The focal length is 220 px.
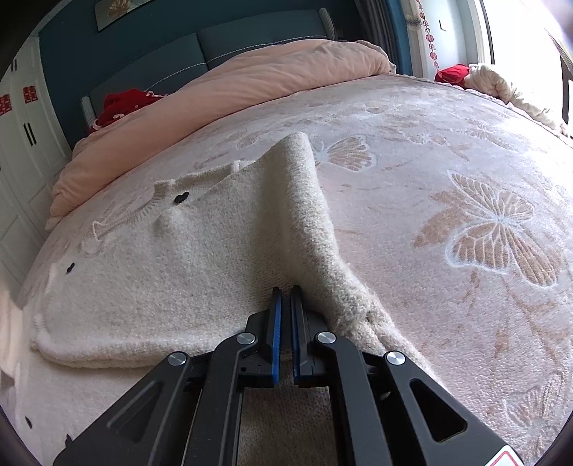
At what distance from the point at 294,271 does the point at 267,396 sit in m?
0.069

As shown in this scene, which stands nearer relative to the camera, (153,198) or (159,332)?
(159,332)

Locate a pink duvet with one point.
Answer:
[251,83]

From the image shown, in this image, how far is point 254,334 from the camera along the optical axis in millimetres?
81

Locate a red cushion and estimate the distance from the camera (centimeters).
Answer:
(122, 104), 71.8 centimeters

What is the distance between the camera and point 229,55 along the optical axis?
104.5cm

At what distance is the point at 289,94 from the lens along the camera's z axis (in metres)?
0.686

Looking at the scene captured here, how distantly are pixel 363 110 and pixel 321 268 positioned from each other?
385mm

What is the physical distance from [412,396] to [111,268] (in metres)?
0.271

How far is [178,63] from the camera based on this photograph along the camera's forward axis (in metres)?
0.973

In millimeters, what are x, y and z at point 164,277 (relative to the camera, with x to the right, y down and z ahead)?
(-98, 30, 155)

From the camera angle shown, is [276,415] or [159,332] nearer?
[276,415]

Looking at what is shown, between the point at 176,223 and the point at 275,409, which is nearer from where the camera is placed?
the point at 275,409

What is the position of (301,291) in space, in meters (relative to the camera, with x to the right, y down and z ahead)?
(0.007, 0.027, 0.113)

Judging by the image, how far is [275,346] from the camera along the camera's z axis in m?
0.074

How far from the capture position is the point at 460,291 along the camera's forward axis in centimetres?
9.3

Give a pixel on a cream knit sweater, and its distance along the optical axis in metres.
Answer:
(178,269), 0.157 metres

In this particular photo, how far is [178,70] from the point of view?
3.259 ft

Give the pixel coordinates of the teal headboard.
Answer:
[251, 32]

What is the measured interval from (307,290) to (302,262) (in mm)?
16

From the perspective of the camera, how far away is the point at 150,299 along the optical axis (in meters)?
0.142
